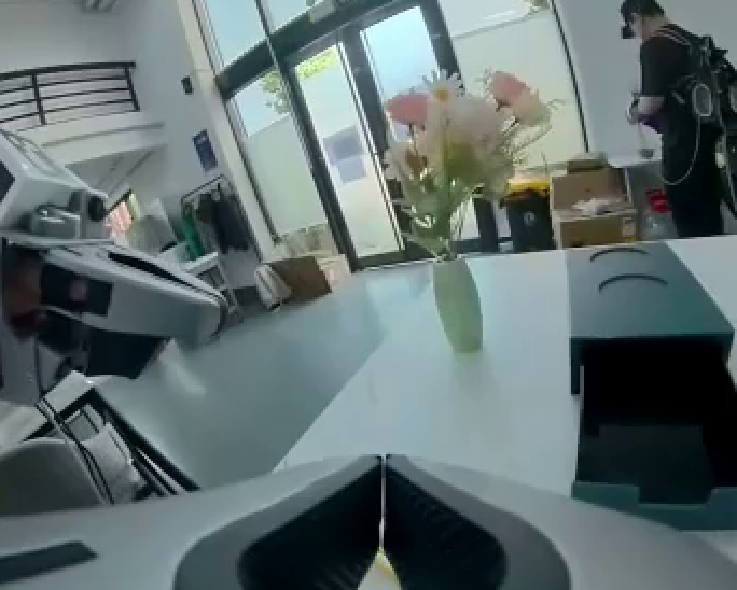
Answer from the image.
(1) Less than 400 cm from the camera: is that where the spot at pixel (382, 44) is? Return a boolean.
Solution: true
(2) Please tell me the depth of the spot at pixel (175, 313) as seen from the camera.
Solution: Roughly 16.5 cm.
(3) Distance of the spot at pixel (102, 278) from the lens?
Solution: Estimated at 14.8 cm.
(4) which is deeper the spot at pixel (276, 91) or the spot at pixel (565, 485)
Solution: The spot at pixel (276, 91) is more distant.
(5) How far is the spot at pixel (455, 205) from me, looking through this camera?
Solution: 30.9 cm from the camera.
